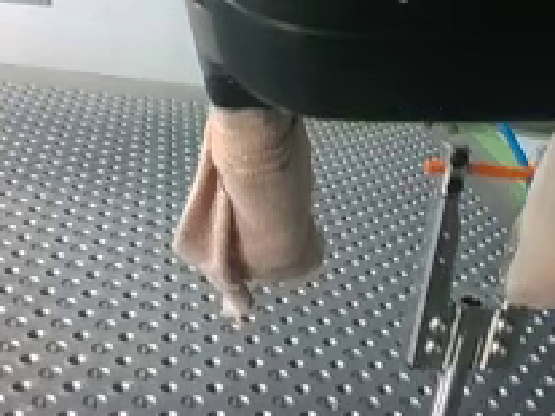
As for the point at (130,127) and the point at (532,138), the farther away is the point at (532,138).
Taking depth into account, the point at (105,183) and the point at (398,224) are 20.3 cm apart.
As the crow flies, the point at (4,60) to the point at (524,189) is 84.6 cm.
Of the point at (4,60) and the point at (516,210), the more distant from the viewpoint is the point at (4,60).
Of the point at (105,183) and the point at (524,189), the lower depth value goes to the point at (105,183).
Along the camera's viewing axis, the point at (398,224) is 57.3 cm out.
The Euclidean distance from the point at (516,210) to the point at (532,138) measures 23.7 cm.
